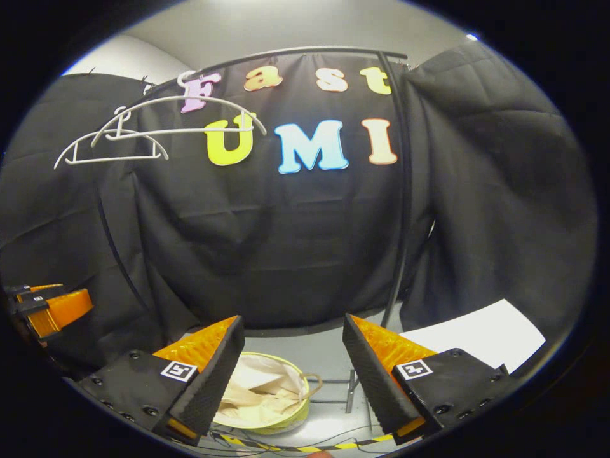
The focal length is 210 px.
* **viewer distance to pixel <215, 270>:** 1.01 metres
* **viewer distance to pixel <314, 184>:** 0.98 metres
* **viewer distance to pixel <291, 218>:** 1.01 metres
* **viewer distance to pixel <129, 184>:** 0.85 metres
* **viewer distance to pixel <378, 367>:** 0.07 metres
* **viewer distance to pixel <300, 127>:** 0.91 metres
